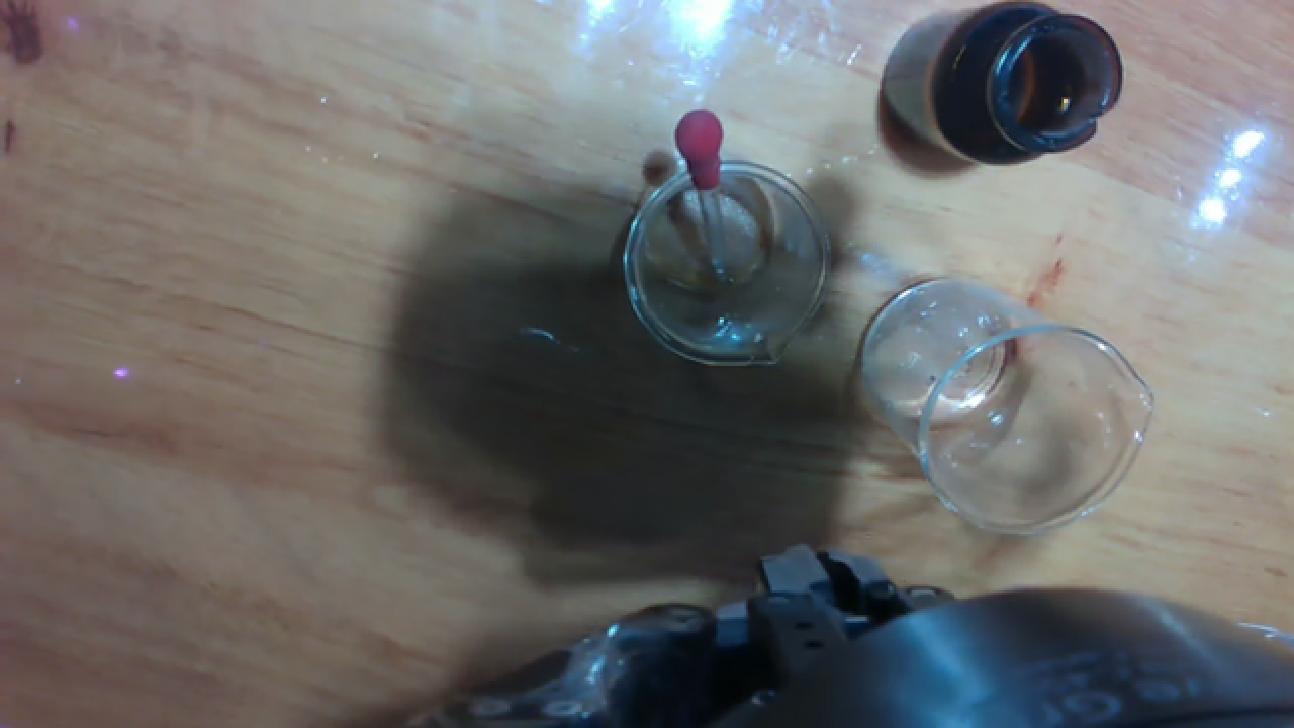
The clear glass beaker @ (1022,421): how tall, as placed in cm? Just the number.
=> 6.9
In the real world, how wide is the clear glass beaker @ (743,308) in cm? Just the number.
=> 8.9
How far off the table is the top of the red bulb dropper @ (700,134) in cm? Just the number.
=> 12.3
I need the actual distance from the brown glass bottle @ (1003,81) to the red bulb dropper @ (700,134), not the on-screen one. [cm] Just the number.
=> 10.1
